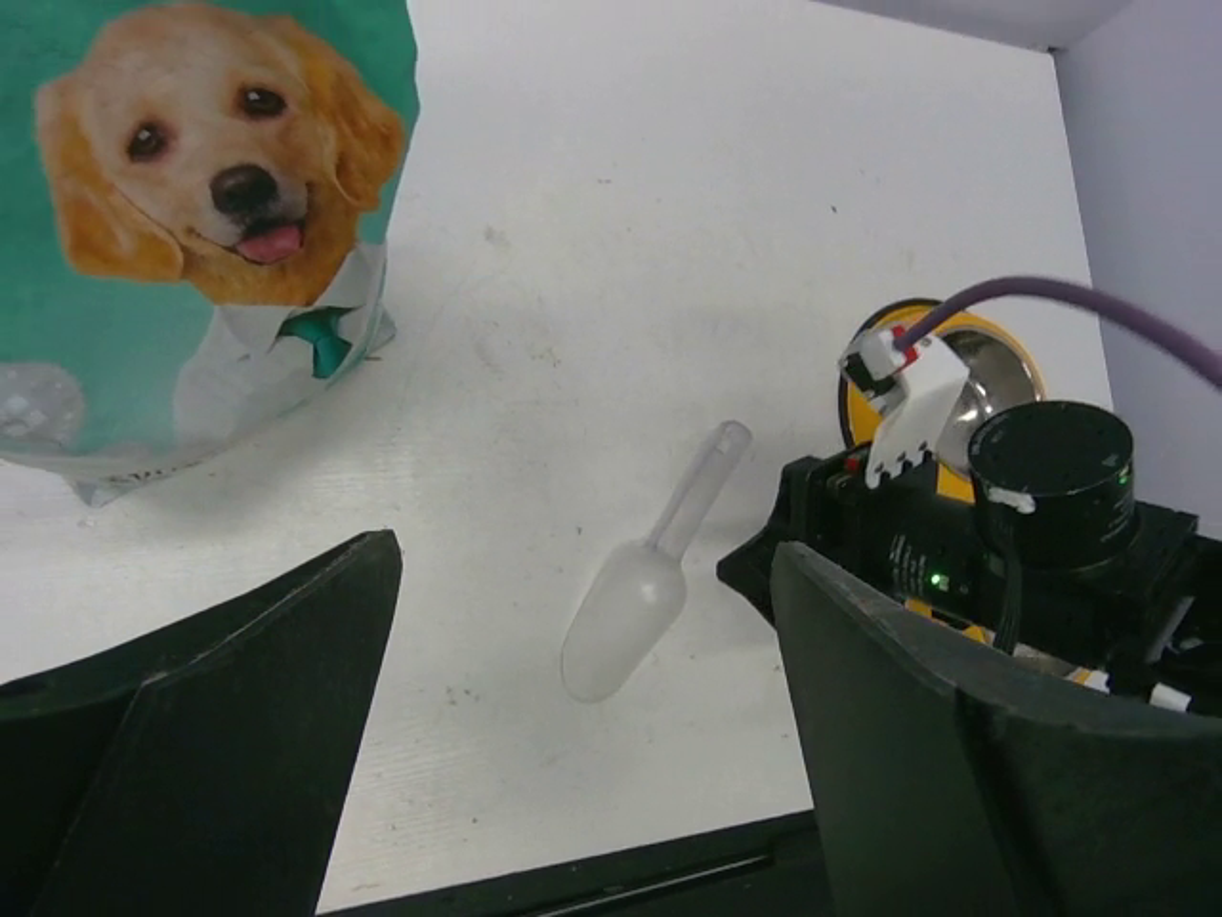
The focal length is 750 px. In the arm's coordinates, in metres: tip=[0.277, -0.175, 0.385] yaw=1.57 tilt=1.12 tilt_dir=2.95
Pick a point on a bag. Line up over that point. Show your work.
Bag: pixel (201, 153)
Spot straight below the gripper: (401, 597)
Offset right in the picture ≈ -0.097 m
Offset up in the picture ≈ 0.133 m
Picture right, in the arm's axes = (cos(yaw), sin(yaw)) = (cos(1.57), sin(1.57)) = (0.001, 1.000)
Picture up, in the arm's axes = (-sin(yaw), cos(yaw)) = (-1.000, 0.001)
Move = offset right · picture right + offset up · picture up = -0.097 · (0.001, 1.000) + 0.133 · (-1.000, 0.001) = (-0.133, -0.097) m
Goal = tip + move = (0.277, -0.175) + (-0.133, -0.097) = (0.144, -0.272) m
Length of the move = √((-0.133)² + (-0.097)²) = 0.165 m
Lined up to begin with (within 0.02 m)? 0.165 ≥ 0.02, so no
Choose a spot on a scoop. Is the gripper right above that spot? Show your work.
Scoop: pixel (638, 593)
Spot straight below the gripper: (401, 597)
Offset right in the picture ≈ 0.167 m
Offset up in the picture ≈ 0.006 m
Picture right, in the arm's axes = (cos(yaw), sin(yaw)) = (cos(1.57), sin(1.57)) = (0.001, 1.000)
Picture up, in the arm's axes = (-sin(yaw), cos(yaw)) = (-1.000, 0.001)
Move = offset right · picture right + offset up · picture up = 0.167 · (0.001, 1.000) + 0.006 · (-1.000, 0.001) = (-0.006, 0.167) m
Goal = tip + move = (0.277, -0.175) + (-0.006, 0.167) = (0.271, -0.008) m
Length of the move = √((-0.006)² + 0.167²) = 0.167 m
Lined up (within 0.02 m)? 0.167 ≥ 0.02, so no
